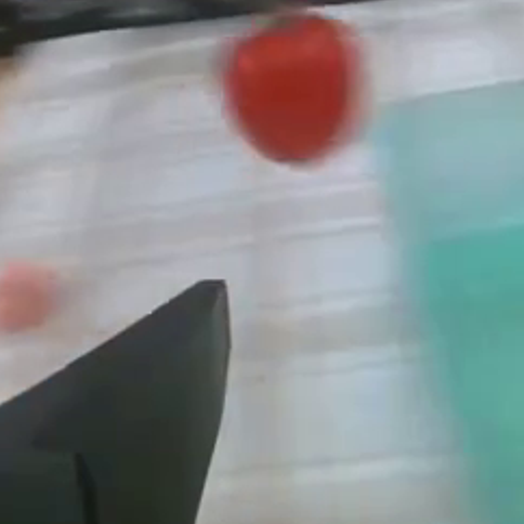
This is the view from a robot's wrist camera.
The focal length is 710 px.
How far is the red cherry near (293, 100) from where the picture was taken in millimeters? ~112 mm
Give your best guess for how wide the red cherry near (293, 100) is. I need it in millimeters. ~22 mm
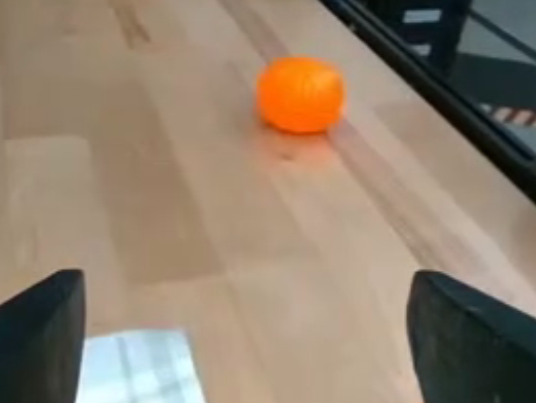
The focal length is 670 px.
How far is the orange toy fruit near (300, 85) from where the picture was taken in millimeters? ~394 mm
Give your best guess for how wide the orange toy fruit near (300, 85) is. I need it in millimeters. ~51 mm
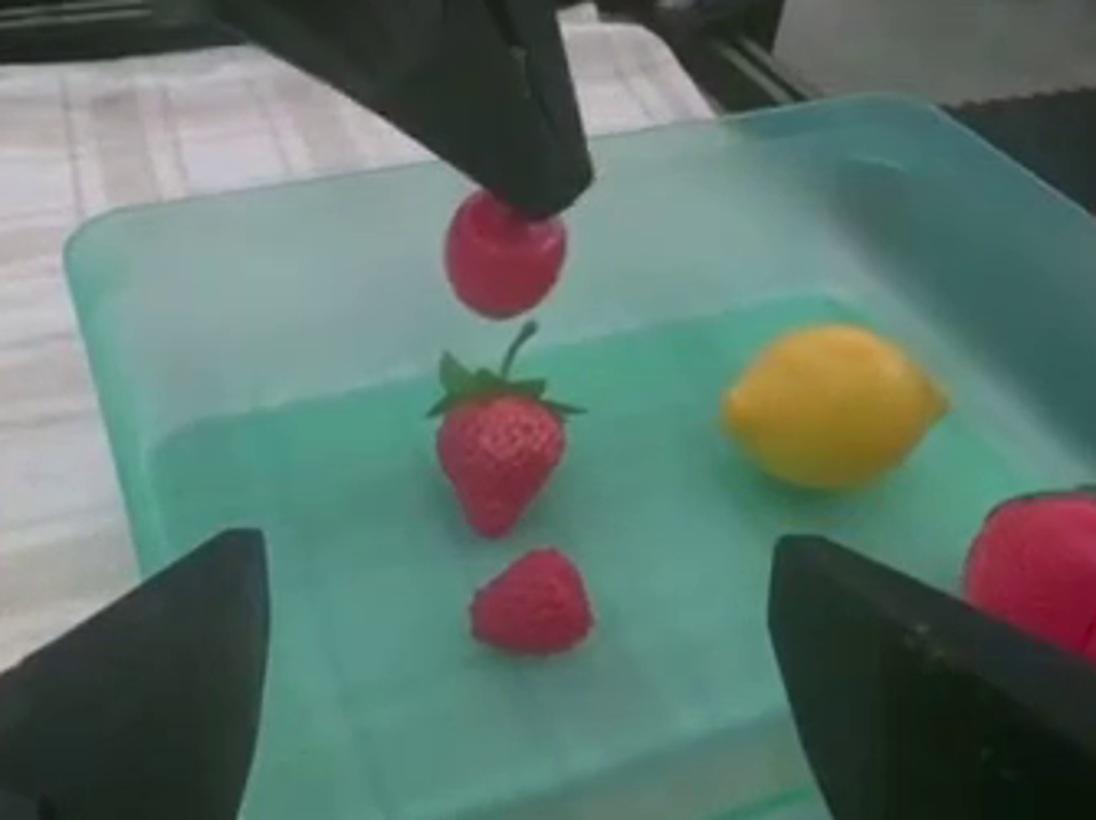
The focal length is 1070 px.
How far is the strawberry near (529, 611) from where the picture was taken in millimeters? ~238 mm
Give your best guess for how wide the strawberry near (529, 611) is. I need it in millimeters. ~26 mm
